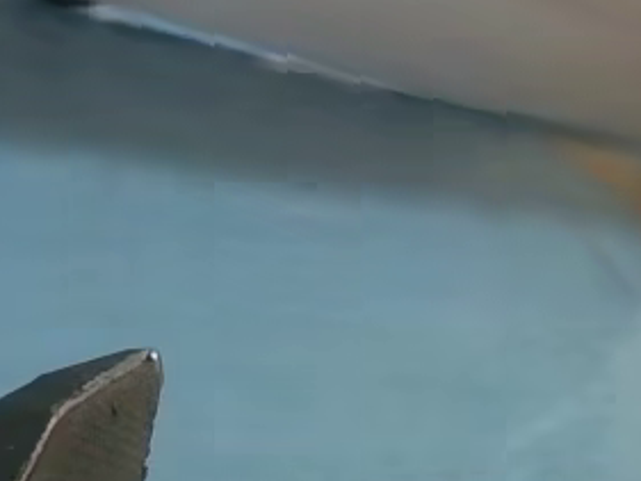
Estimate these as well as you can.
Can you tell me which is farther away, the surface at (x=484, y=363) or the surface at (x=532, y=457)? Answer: the surface at (x=484, y=363)
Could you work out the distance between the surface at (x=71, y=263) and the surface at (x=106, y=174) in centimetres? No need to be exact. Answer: 8 cm
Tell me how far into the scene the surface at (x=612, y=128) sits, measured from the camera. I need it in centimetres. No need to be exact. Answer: 73 cm
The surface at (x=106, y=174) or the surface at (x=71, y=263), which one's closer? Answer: the surface at (x=71, y=263)
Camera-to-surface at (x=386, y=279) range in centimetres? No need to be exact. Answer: 38 cm
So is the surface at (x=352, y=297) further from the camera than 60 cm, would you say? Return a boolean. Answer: false
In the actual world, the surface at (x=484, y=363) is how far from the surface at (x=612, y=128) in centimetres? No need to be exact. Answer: 45 cm
